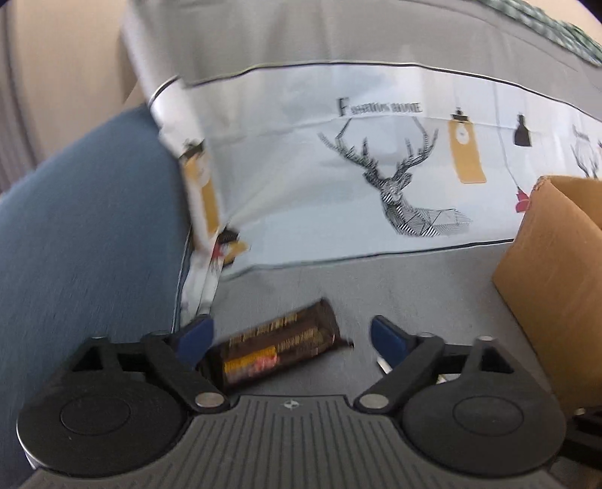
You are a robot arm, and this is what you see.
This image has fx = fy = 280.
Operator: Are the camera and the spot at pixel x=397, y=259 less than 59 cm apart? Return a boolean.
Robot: True
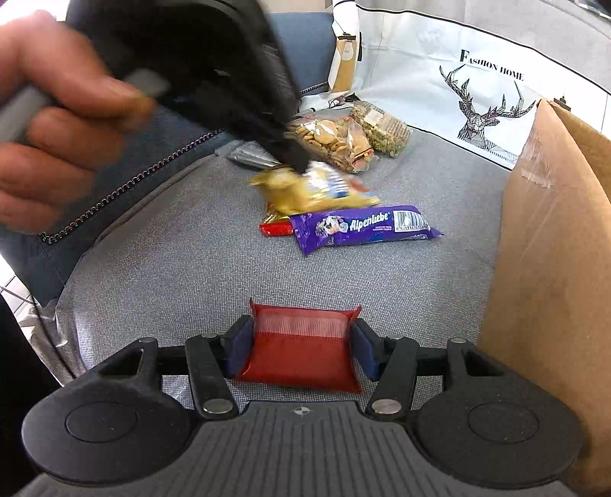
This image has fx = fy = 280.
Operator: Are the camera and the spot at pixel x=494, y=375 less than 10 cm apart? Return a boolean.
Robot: True
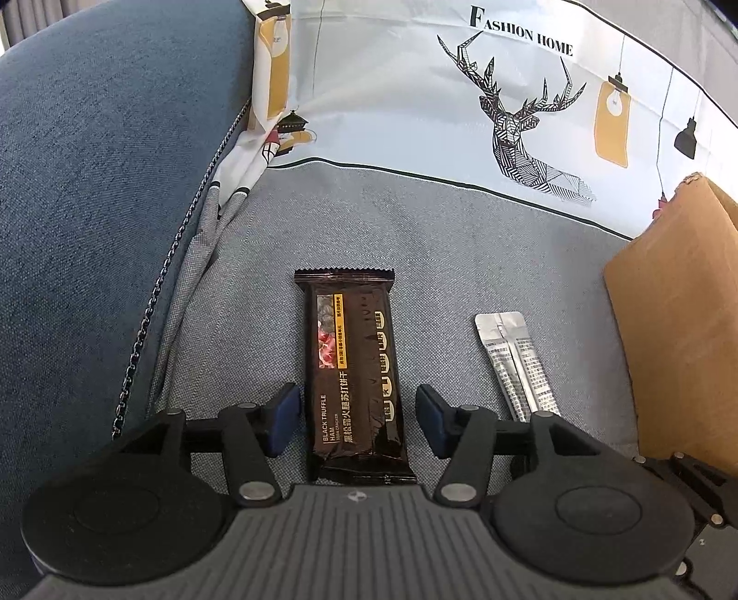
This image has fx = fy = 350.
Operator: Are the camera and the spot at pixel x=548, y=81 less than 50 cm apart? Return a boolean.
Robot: True
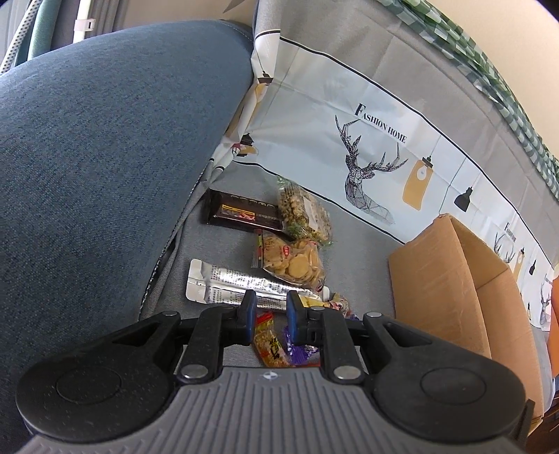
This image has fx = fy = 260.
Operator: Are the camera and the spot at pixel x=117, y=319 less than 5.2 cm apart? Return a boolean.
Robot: False
